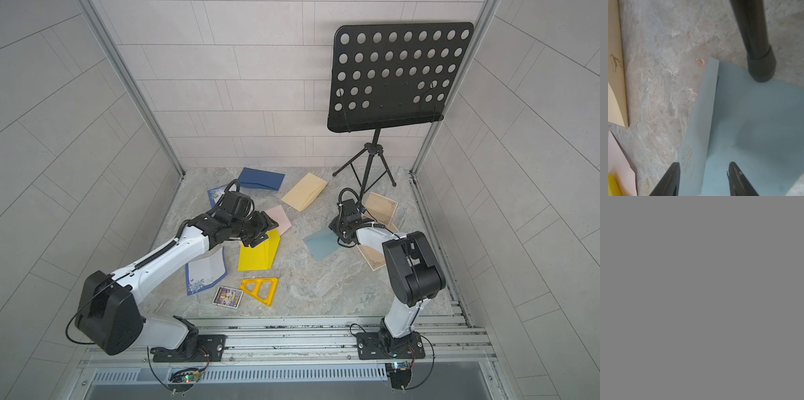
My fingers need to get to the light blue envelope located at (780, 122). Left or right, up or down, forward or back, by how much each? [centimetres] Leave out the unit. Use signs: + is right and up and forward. (6.4, 3.5, 1.3)
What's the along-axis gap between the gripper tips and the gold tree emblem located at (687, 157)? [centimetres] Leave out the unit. 3.7
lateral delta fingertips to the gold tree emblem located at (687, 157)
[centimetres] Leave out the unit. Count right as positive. -2.2
